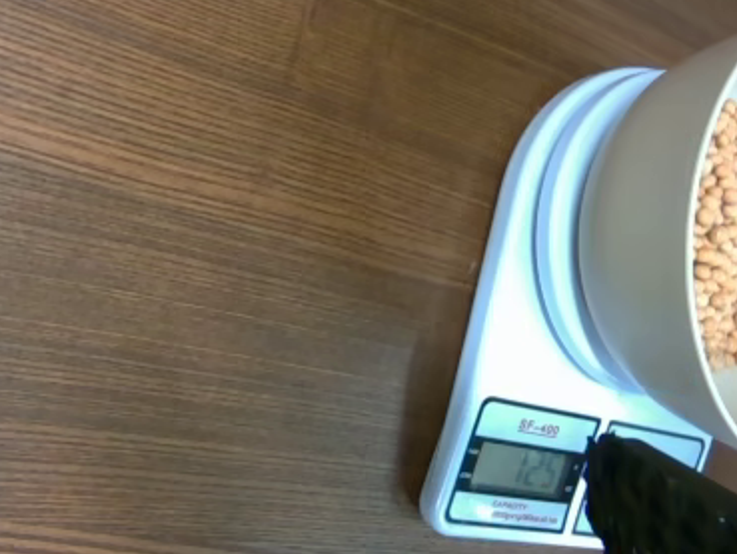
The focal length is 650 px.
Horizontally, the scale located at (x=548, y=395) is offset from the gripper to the right.
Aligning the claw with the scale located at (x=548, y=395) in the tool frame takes 0.103 m to the right and 0.106 m down.
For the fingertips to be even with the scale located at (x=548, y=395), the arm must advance 0.143 m.
